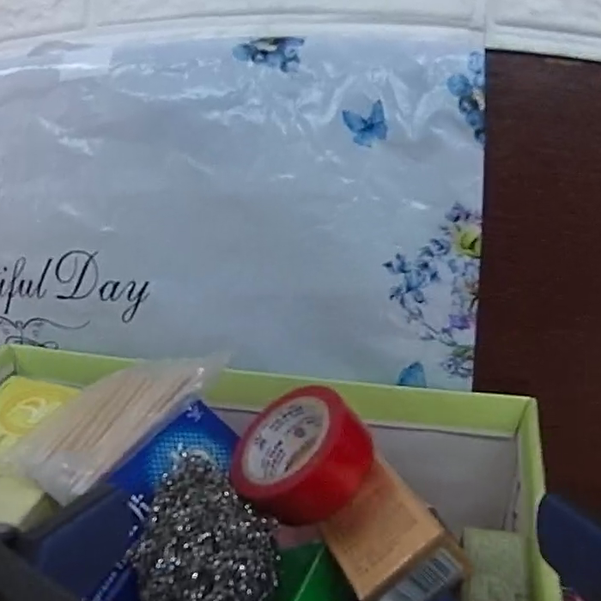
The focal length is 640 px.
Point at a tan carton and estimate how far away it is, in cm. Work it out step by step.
Position in the image: (394, 543)
Edge pixels: (347, 577), (430, 510)
Span in the image = √((430 − 347)² + (577 − 510)²) = 107 px
Actual span ≈ 3.1 cm
Distance = focal length × actual span / span in the image = 640 × 3.1 / 107 = 18.5 cm
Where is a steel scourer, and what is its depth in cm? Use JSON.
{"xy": [201, 556], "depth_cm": 17.8}
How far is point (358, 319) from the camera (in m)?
0.288
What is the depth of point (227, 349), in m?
0.305
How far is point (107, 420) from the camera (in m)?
0.231
